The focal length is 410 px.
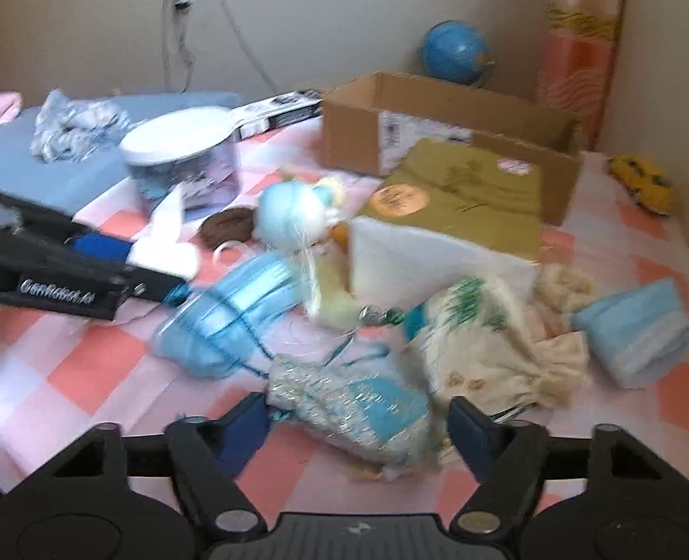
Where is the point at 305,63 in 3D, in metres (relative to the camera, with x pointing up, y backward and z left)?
(0.786, -1.335, 0.147)

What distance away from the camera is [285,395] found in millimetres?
131

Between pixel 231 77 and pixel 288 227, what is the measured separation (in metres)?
1.507

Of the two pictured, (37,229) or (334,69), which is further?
(334,69)

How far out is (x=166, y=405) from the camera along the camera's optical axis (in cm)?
18.4

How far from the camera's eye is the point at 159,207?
237 millimetres

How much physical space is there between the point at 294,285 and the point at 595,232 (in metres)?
0.267

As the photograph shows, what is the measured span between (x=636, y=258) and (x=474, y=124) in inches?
8.75

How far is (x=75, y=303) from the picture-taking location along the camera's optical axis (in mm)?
149

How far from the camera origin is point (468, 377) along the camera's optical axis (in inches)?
6.63

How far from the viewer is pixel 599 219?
0.326 m

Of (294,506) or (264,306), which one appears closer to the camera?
(294,506)

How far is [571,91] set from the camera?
0.728 meters

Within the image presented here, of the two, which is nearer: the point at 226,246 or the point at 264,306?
the point at 264,306

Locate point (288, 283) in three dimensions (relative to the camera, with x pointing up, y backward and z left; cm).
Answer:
(-0.1, -20.4, 2.8)

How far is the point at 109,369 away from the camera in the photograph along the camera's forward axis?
200 millimetres

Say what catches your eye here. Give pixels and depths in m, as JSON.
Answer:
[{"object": "pink checked tablecloth", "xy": [80, 364], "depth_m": 0.203}, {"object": "silvery-blue pouch", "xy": [356, 406], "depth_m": 0.141}, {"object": "printed cream drawstring bag", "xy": [494, 348], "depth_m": 0.171}]

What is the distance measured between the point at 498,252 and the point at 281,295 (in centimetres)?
10.6
